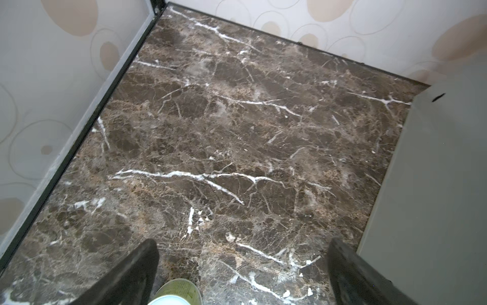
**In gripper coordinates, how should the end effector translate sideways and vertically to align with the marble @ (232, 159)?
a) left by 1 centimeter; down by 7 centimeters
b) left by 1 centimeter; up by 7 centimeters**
a

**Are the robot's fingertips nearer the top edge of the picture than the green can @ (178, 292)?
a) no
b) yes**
b

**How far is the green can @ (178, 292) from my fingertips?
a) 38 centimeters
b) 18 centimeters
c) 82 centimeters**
b

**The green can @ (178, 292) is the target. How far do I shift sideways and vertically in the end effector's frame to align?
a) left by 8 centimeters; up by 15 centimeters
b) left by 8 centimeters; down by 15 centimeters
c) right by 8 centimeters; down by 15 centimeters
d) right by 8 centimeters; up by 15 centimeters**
b

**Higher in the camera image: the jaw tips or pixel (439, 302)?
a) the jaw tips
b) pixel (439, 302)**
a

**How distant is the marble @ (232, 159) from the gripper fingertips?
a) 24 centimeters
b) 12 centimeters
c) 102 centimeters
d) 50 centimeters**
a

